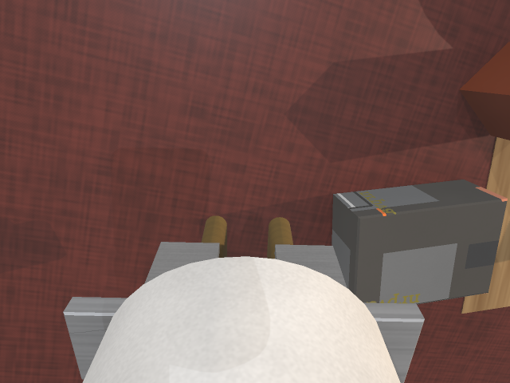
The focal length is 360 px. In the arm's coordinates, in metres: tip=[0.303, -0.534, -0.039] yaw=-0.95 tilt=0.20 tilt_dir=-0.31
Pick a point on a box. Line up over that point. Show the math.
Box: at (417, 241)
Spot straight below the gripper: (235, 201)
Gap right in the picture ≈ 0.078 m
Gap up in the picture ≈ -0.010 m
Picture right, in the arm's axes = (cos(yaw), sin(yaw)) = (cos(-0.95), sin(-0.95)) = (0.582, -0.813)
Picture up, in the arm's axes = (-sin(yaw), cos(yaw)) = (0.813, 0.582)
Move = gap right × picture right + gap up × picture up = 0.078 × (0.582, -0.813) + (-0.010) × (0.813, 0.582) = (0.037, -0.069) m
Target = tip + move = (0.303, -0.534) + (0.037, -0.069) = (0.340, -0.603) m
Length of the move = √(0.037² + (-0.069)²) = 0.078 m
Already lined up (within 0.02 m)? 0.078 ≥ 0.02, so no
